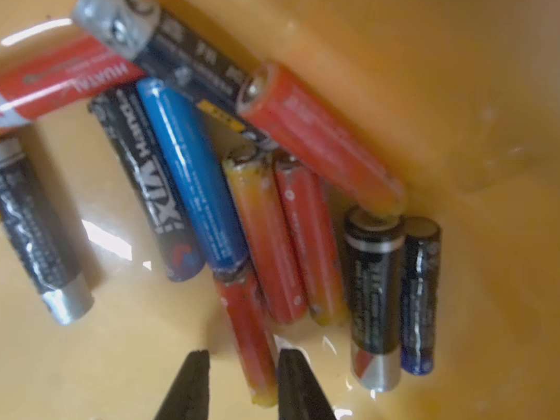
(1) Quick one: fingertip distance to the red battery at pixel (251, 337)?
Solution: about 10 millimeters
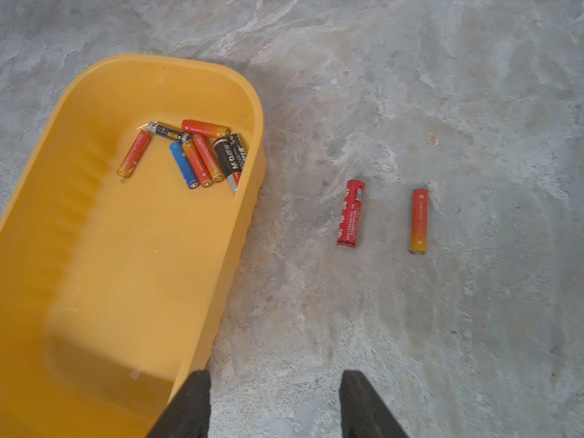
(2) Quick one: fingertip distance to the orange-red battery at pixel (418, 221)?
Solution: about 167 millimeters
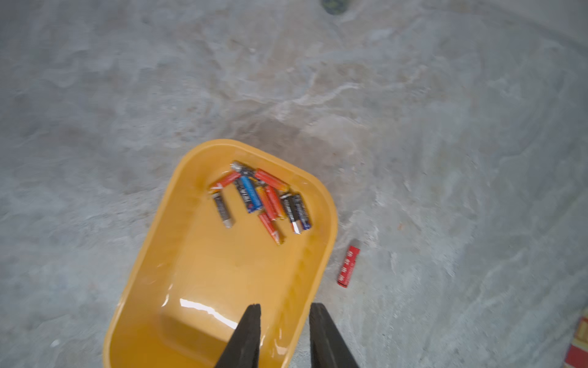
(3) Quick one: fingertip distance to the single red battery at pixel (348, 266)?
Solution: about 182 millimeters
